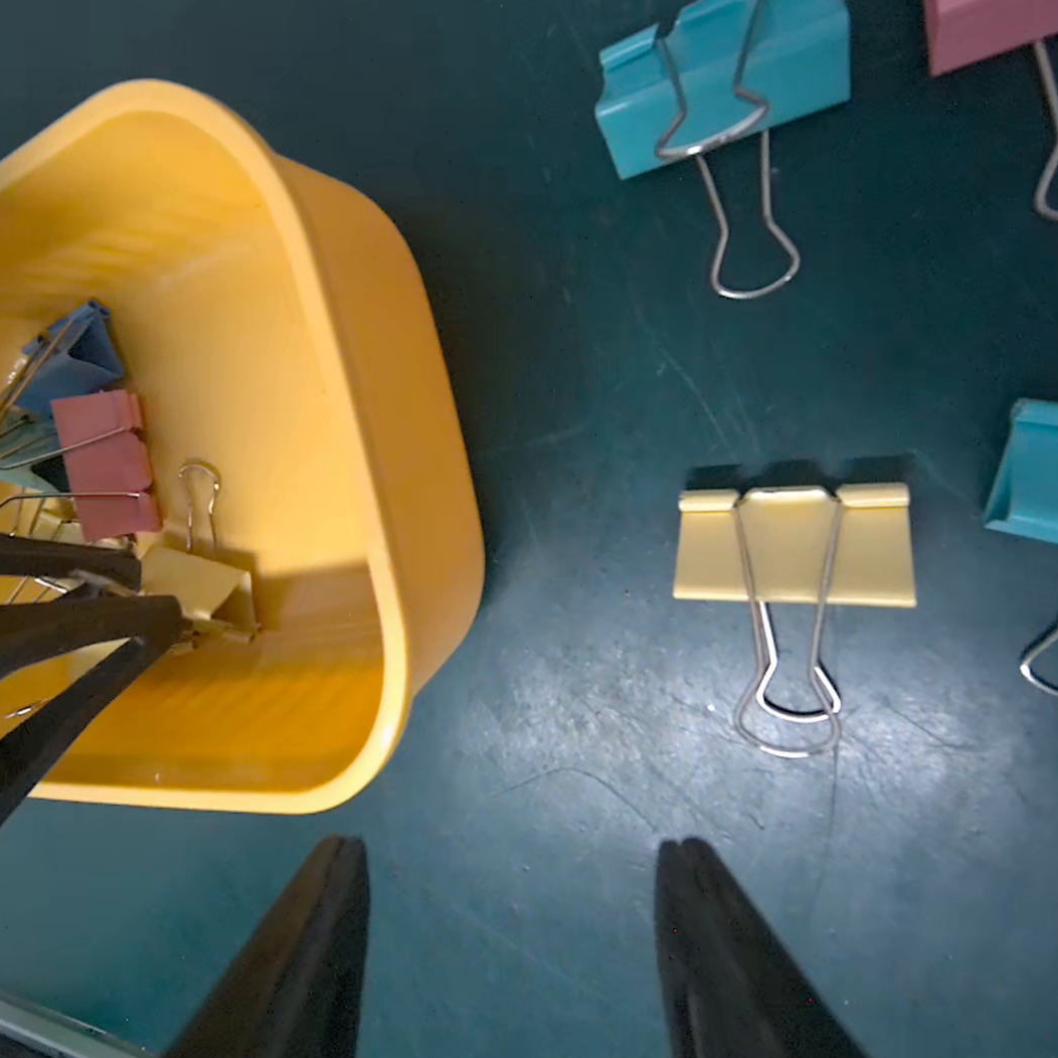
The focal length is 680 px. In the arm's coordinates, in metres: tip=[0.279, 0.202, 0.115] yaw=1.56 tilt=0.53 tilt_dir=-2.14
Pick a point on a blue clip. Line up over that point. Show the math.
Blue clip: at (787, 28)
Where the gripper would land: (667, 623)
Offset right in the image ≈ 0.021 m
Offset up in the image ≈ 0.130 m
Image right, in the arm's axes = (cos(yaw), sin(yaw)) = (cos(1.56), sin(1.56)) = (0.011, 1.000)
Image up, in the arm's axes = (-sin(yaw), cos(yaw)) = (-1.000, 0.011)
Move = offset right · image right + offset up · image up = 0.021 · (0.011, 1.000) + 0.130 · (-1.000, 0.011) = (-0.130, 0.022) m
Target = tip + move = (0.279, 0.202) + (-0.130, 0.022) = (0.149, 0.224) m
Length of the move = √((-0.130)² + 0.022²) = 0.132 m
Lined up already (within 0.02 m)? 0.132 ≥ 0.02, so no
